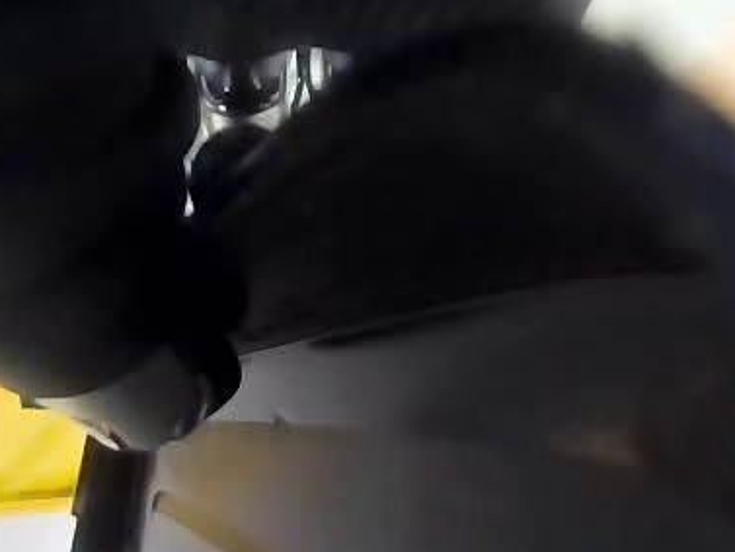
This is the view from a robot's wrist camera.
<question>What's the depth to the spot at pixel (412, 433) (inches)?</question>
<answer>4.3 inches</answer>
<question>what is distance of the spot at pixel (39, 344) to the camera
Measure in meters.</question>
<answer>0.076 meters</answer>
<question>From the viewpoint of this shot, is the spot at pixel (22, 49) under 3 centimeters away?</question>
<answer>nope</answer>
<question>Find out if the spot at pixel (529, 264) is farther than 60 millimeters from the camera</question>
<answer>yep</answer>
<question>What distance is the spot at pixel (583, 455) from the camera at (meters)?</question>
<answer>0.090 meters</answer>
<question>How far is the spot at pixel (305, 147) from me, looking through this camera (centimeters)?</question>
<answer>9.6 centimeters</answer>
